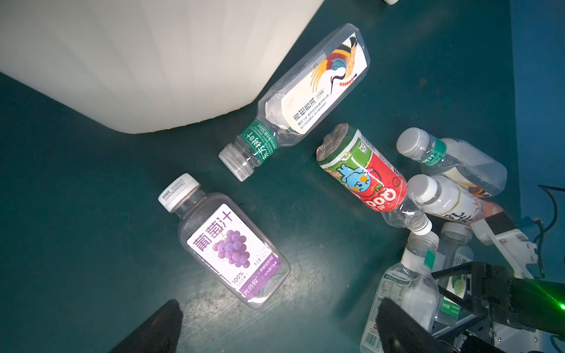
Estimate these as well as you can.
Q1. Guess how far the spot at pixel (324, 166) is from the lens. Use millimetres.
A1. ~257 millimetres

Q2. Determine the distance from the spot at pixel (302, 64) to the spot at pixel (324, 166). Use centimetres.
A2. ~11.3 centimetres

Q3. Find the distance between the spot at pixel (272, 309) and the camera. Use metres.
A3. ~0.266 metres

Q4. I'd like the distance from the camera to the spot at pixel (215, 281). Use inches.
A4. ~9.5 inches

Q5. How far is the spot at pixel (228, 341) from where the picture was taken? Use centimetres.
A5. ~24.7 centimetres

